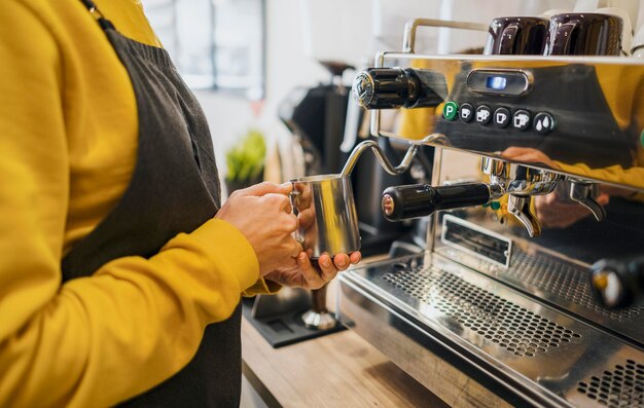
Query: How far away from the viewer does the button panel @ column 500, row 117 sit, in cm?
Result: 79.4 cm
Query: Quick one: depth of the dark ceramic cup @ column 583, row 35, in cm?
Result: 78.3 cm
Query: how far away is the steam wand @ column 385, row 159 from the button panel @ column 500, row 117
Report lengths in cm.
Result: 17.7 cm
